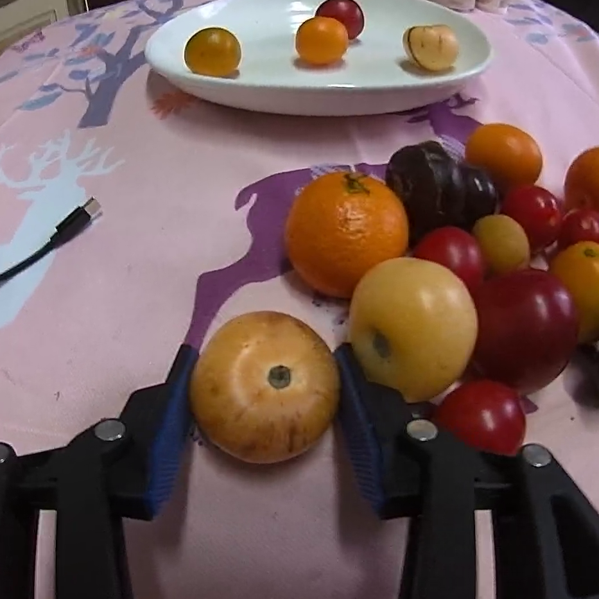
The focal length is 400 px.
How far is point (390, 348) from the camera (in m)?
0.10
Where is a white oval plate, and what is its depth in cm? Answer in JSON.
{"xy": [264, 90], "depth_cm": 18.2}
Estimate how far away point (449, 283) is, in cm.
10.3
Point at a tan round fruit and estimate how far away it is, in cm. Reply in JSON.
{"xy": [265, 386], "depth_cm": 9.7}
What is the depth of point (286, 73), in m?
0.25
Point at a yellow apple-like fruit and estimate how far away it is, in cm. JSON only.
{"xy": [411, 328], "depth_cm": 9.7}
